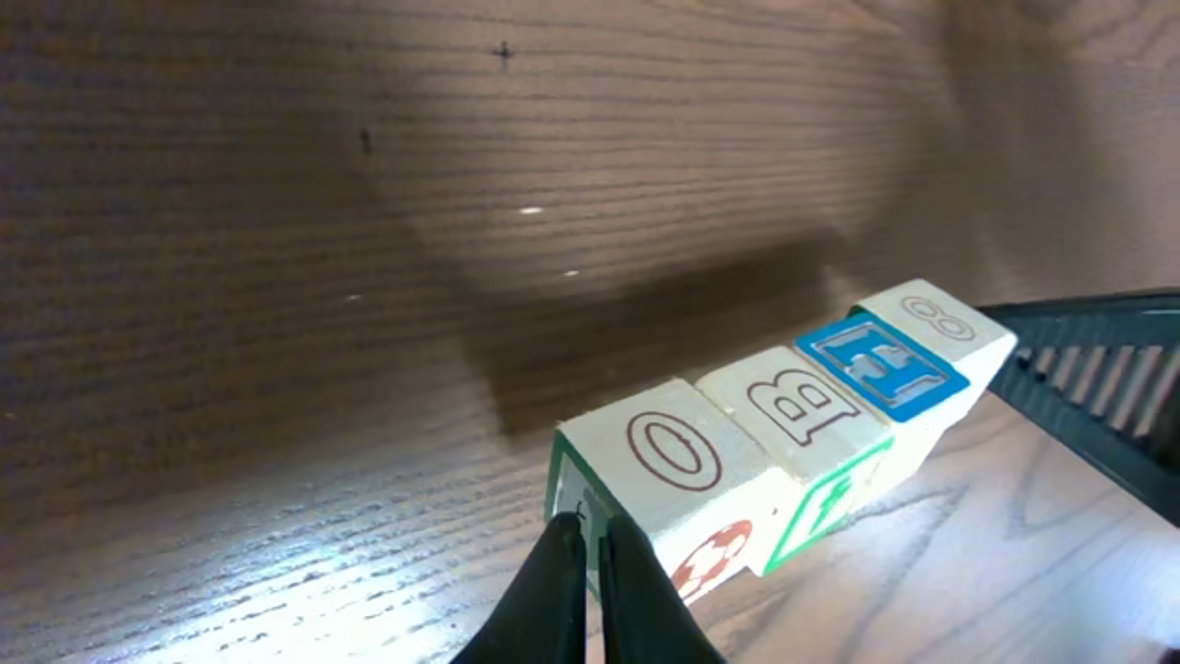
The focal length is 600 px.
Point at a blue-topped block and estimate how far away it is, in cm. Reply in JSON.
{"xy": [898, 377], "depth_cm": 12.8}
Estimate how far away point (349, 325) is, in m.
0.119
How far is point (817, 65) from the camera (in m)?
0.193
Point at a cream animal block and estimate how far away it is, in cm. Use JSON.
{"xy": [657, 460], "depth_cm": 9.8}
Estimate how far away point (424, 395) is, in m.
0.128
